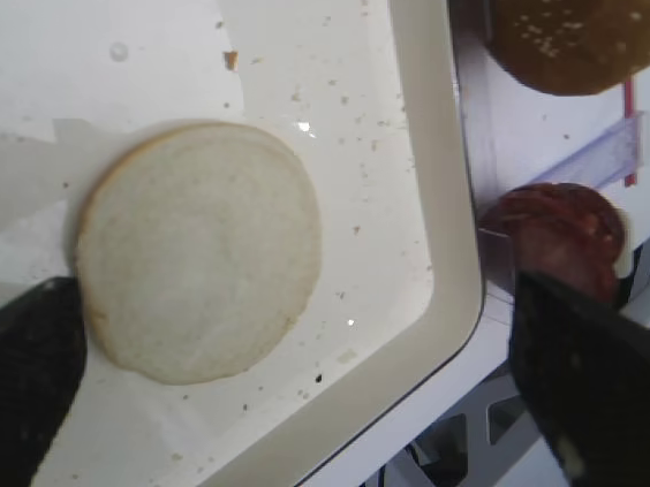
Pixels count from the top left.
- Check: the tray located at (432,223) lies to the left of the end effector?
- nope
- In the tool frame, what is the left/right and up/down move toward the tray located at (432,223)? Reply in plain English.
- Aligning the claw with the tray located at (432,223) in the end effector's frame takes 6.7cm to the right and 4.8cm down.
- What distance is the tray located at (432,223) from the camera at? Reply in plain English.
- The picture puts the tray located at (432,223) at a depth of 27.5cm.
